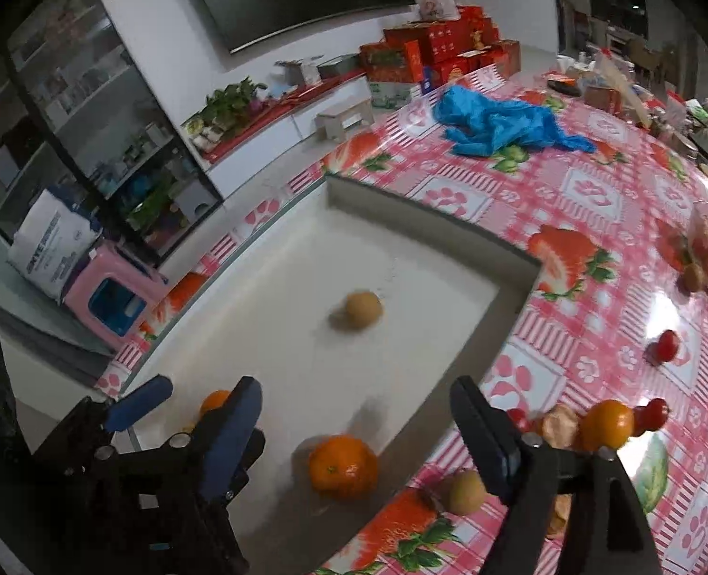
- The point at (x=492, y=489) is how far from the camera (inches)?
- 2.5 inches.
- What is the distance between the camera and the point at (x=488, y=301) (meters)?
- 0.188 meters.
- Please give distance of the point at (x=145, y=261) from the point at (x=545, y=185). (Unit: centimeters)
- 153.4 centimeters.
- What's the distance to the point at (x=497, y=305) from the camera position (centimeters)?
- 18.4 centimeters.
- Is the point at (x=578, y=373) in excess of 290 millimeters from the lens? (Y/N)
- N.
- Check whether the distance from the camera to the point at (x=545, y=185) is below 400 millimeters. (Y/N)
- Y.
